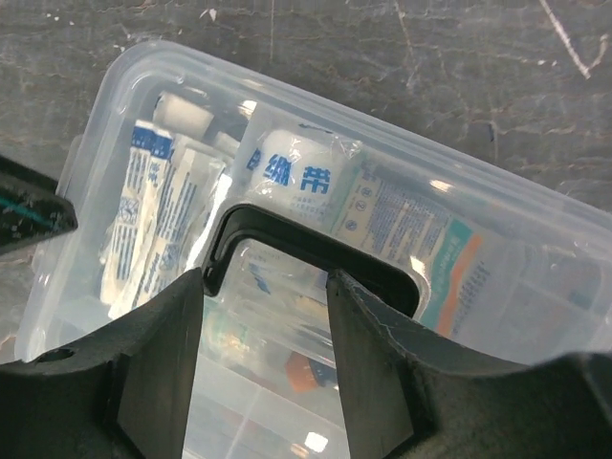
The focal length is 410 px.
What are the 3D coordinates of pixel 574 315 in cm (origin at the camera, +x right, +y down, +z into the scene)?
(16.1, 5.2, 26.4)

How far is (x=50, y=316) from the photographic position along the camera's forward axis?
0.180 metres

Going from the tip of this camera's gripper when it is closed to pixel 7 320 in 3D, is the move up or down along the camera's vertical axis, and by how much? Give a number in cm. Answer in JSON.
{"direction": "down", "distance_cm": 5.8}

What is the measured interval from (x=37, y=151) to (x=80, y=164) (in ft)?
0.590

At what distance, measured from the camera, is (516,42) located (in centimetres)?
26.4

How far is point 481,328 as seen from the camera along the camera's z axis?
25.8 cm

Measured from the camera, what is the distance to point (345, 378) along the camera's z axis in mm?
117

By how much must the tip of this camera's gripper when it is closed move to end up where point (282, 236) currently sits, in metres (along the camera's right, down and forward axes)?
(0.006, -0.015, 0.008)

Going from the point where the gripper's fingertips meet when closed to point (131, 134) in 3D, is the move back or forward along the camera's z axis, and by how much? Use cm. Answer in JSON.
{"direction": "forward", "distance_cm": 1.9}

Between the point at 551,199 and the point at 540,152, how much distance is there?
30 millimetres

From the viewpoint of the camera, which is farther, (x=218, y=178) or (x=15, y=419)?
(x=218, y=178)

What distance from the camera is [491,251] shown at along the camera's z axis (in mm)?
256

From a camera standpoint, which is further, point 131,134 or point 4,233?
point 131,134

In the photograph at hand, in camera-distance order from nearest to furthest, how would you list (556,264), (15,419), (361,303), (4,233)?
1. (15,419)
2. (361,303)
3. (4,233)
4. (556,264)

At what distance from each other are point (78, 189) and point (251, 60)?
0.162m

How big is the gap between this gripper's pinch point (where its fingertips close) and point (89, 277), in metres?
0.087

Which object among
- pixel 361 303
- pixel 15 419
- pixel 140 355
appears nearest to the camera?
pixel 15 419

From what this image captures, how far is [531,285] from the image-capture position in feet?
0.854

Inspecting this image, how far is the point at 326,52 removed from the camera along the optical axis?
0.277 meters

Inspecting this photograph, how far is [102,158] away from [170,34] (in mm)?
161

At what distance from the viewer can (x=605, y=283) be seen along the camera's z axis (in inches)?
10.43

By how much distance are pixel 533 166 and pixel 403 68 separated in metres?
0.102

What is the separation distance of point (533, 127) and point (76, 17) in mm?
326

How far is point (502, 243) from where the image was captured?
0.847ft

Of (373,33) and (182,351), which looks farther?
(373,33)

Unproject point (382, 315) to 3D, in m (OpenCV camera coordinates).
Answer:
(0.018, 0.020, 0.100)

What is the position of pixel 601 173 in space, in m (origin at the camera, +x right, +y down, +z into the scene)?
(0.177, -0.034, 0.265)
